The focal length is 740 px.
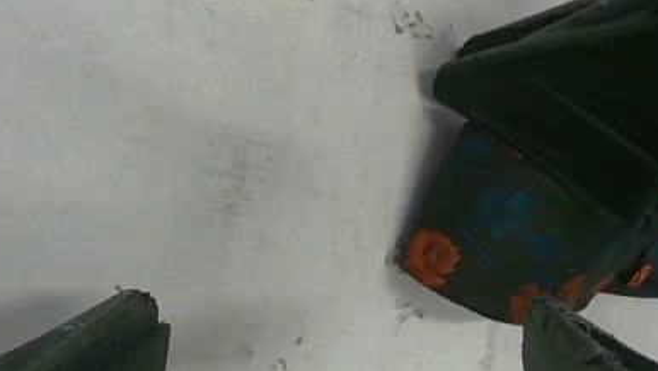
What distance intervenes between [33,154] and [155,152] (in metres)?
0.030

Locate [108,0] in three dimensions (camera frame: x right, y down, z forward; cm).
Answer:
(-5.2, -4.3, 17.8)

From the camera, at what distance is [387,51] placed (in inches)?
9.61

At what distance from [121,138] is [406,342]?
12.9cm

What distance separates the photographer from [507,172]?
0.245 meters

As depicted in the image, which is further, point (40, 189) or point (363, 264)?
point (363, 264)

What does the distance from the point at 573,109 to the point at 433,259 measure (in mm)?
67

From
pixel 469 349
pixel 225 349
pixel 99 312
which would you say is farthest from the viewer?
pixel 469 349

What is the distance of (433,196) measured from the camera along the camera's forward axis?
25.4 cm

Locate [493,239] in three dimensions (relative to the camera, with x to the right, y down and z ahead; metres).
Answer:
(0.055, 0.018, 0.245)

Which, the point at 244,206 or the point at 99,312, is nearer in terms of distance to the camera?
the point at 99,312

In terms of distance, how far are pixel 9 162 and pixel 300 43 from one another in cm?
9.0

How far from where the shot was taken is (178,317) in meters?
0.195

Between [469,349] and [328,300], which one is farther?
[469,349]

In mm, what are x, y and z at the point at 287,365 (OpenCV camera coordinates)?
(-12, 54, 221)

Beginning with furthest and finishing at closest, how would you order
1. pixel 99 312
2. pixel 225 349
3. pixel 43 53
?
1. pixel 225 349
2. pixel 43 53
3. pixel 99 312

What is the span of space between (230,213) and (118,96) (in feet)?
0.146

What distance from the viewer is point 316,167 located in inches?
8.85

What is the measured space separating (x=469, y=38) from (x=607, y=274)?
0.321 feet

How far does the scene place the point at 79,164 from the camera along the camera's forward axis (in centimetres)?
17.5

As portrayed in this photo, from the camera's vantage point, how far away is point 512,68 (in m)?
0.227

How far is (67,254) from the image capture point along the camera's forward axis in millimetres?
174

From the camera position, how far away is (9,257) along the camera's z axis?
0.165 metres
